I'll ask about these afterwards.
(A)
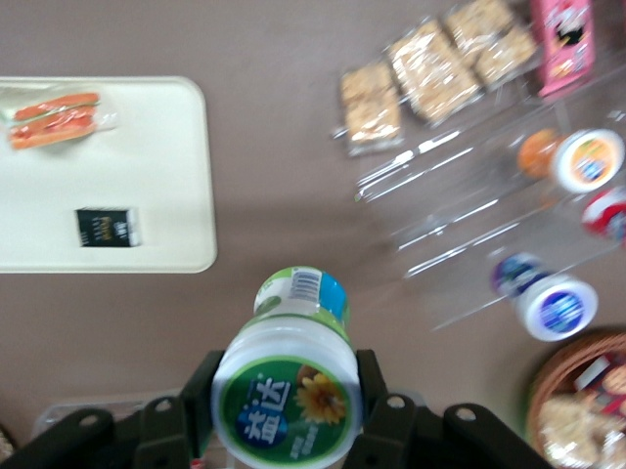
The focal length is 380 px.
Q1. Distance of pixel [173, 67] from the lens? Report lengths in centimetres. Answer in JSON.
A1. {"value_cm": 48.1}

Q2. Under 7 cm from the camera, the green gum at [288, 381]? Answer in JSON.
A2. {"value": false}

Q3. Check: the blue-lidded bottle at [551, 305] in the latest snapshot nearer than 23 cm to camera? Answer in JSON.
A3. {"value": false}

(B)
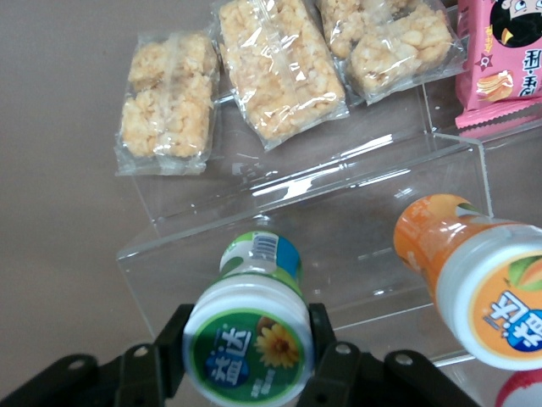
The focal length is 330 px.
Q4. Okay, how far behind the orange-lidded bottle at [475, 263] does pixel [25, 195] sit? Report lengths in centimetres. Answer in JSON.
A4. {"value_cm": 18.2}

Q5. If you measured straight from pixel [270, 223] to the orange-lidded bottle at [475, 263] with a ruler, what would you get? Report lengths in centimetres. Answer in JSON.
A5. {"value_cm": 16.9}

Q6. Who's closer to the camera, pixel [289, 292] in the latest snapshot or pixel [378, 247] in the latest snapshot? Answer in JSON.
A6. {"value": "pixel [289, 292] in the latest snapshot"}

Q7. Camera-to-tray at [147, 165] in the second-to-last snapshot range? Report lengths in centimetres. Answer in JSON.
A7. {"value_cm": 51.4}

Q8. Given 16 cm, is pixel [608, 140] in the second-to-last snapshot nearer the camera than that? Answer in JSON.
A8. {"value": false}

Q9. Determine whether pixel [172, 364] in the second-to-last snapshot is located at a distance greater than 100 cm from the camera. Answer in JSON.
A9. {"value": false}

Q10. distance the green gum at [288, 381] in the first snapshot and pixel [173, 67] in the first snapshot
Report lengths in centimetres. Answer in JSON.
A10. {"value_cm": 47.8}

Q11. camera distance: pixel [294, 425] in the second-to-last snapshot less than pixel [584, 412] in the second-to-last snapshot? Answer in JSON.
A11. {"value": true}

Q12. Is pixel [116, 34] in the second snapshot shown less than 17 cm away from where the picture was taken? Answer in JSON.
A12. {"value": false}

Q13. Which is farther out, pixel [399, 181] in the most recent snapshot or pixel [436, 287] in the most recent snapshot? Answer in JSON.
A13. {"value": "pixel [399, 181] in the most recent snapshot"}

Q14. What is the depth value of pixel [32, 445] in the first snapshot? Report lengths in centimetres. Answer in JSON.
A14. {"value_cm": 9.0}

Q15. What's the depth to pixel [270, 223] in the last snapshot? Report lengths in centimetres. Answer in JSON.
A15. {"value_cm": 26.8}

